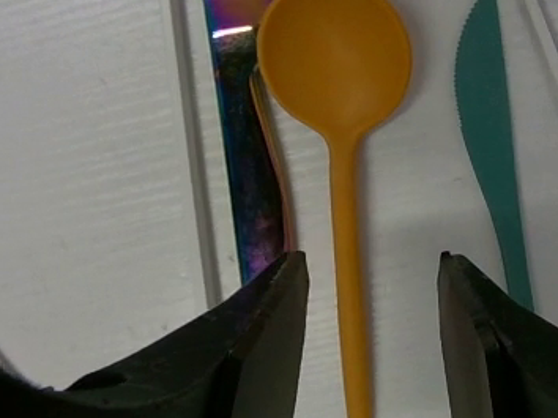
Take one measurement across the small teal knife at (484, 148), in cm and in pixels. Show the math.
Real size ≈ 1.3 cm
Endpoints: (466, 151), (512, 146)
Apparent size = √((512 - 466)² + (151 - 146)²) = 46 px
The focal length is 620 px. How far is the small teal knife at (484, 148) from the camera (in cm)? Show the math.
Distance from the camera = focal length · real size / apparent size = 620 · 1.3 / 46 = 17.5 cm
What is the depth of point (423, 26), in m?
0.168
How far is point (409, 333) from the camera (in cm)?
19.4
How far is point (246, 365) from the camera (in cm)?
8.2
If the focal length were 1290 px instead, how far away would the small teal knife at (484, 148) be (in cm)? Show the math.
Distance from the camera = focal length · real size / apparent size = 1290 · 1.3 / 46 = 36.5 cm
